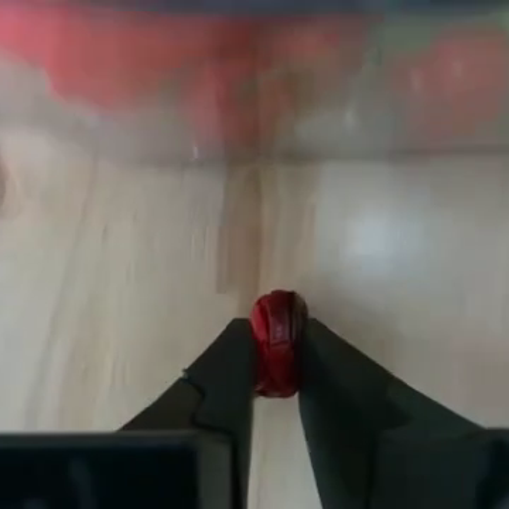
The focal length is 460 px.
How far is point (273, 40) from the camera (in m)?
0.087
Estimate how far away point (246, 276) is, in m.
0.114
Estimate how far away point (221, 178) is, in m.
0.115
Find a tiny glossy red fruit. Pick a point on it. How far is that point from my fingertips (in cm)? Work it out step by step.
Where the fingertips would meet: pixel (272, 338), depth ≈ 11.0 cm
Tiny glossy red fruit: pixel (277, 341), depth ≈ 9.9 cm
Ahead = object depth - fingertip depth = 9.9 - 11.0 = -1.1 cm
Right of the fingertips ≈ 0.0 cm
Down from the fingertips ≈ -0.1 cm
Straight-line distance = √(ahead² + right² + down²) = √((-1.1)² + 0.0² + (-0.1)²) = 1.1 cm
